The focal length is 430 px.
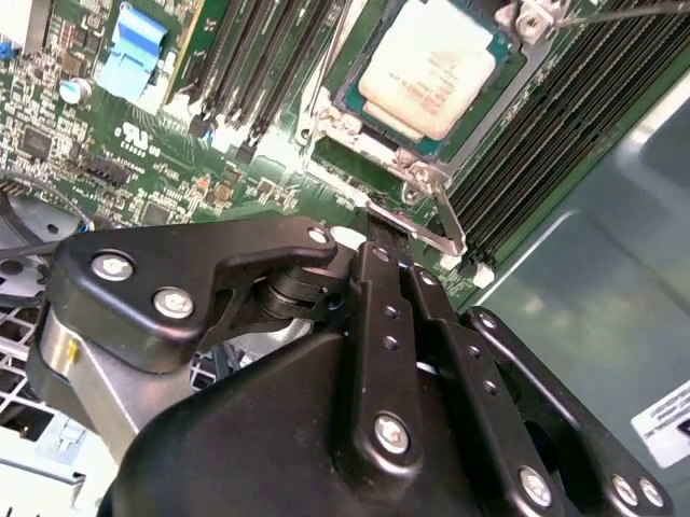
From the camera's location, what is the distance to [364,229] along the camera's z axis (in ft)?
0.484

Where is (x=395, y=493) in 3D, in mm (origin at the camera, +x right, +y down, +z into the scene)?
(7, 33, 59)

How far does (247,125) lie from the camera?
0.590ft

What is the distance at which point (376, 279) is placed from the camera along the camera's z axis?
0.107 metres

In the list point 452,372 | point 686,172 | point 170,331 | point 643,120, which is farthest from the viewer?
point 643,120

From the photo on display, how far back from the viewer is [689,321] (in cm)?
13.0

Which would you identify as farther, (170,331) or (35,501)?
(35,501)

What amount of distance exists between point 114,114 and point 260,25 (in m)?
0.075

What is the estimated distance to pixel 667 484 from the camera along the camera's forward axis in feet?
0.381

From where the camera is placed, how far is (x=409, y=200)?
203mm

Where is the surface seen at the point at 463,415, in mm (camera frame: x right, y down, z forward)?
(22, 29, 78)

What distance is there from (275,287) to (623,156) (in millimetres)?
166

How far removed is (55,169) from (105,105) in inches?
1.70

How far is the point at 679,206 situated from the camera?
151 mm

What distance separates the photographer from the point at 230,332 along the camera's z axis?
101 millimetres

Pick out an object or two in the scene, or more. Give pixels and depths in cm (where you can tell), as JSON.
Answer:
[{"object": "cpu cover", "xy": [430, 194], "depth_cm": 20.1}, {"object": "thin lever rod", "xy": [621, 14]}]

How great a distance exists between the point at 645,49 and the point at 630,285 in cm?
9.4
